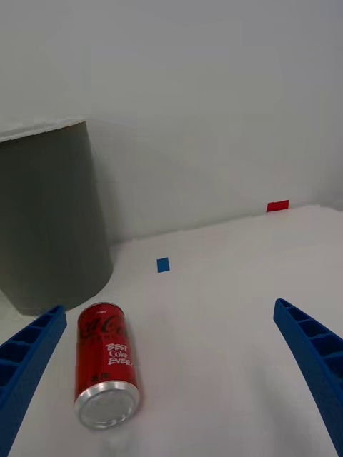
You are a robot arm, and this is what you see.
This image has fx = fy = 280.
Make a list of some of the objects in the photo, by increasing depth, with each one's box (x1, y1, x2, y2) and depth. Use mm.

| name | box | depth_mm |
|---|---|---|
| red soda can | [74, 303, 140, 429] | 215 |
| dark gray cylindrical container | [0, 121, 112, 315] | 344 |
| blue tape square | [156, 257, 170, 273] | 452 |
| red tape piece | [266, 200, 289, 212] | 553 |

